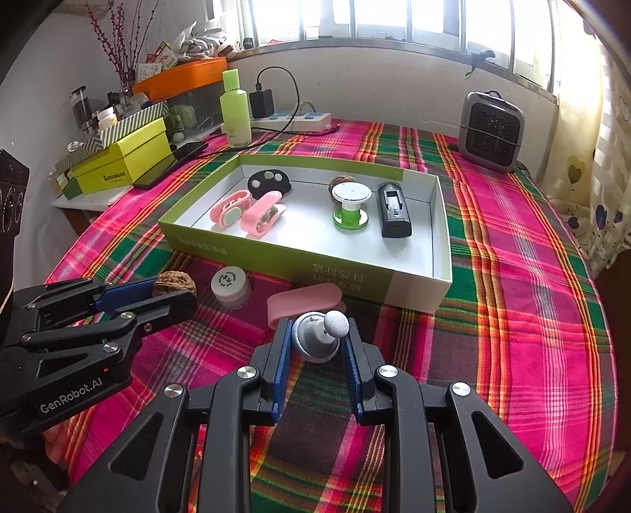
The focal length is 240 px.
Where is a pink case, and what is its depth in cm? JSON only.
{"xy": [323, 298], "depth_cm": 14.2}
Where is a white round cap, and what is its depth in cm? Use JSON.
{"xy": [231, 287], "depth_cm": 15.8}
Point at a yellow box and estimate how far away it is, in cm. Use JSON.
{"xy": [117, 166], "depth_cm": 34.0}
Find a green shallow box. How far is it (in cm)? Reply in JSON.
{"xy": [406, 273], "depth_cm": 13.3}
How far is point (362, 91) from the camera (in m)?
0.496
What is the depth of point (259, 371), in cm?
7.9
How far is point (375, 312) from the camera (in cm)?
15.8
